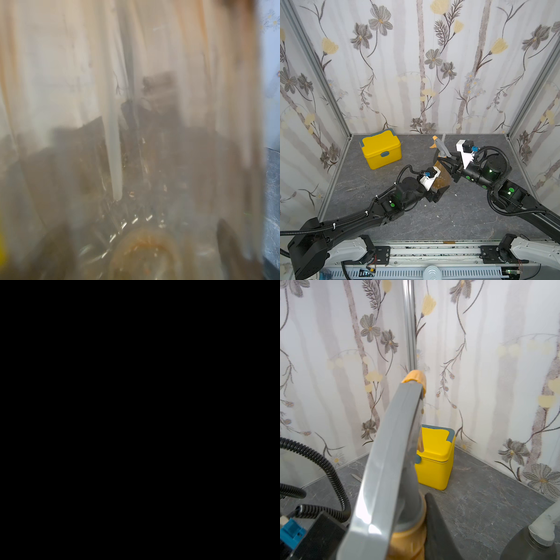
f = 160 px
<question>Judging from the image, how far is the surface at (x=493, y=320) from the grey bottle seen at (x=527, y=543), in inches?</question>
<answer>About 21.3 in apart.</answer>
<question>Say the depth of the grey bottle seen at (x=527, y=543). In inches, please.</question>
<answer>Approximately 12.9 in.</answer>
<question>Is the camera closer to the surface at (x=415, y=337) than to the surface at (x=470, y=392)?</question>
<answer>No</answer>
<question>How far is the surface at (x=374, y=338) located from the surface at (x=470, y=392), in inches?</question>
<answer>Close to 17.7 in.</answer>
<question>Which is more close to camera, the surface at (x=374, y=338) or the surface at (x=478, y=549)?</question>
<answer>The surface at (x=478, y=549) is in front.</answer>
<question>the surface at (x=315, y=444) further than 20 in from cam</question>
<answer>Yes</answer>
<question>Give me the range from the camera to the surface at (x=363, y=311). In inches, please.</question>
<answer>Somewhere near 23.1 in.</answer>
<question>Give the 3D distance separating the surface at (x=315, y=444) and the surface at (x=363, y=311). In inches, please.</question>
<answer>Roughly 21.7 in in a straight line.</answer>
